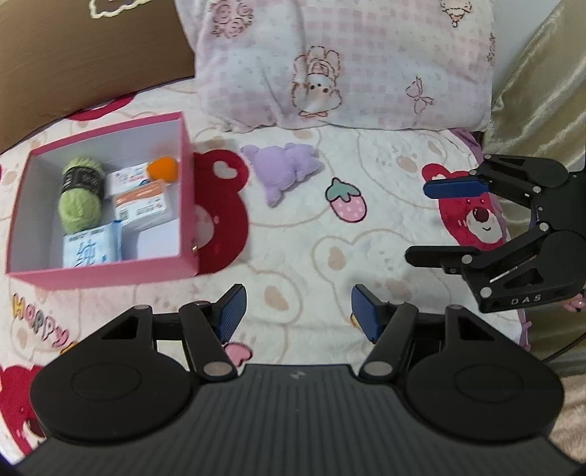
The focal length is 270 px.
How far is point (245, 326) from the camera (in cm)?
33.6
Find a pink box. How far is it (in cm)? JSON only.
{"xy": [127, 144], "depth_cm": 34.2}
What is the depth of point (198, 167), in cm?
41.7
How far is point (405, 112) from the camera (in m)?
0.476
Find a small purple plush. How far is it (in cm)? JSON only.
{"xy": [279, 167], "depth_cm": 40.8}
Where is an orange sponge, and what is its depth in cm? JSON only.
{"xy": [161, 169], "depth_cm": 37.2}
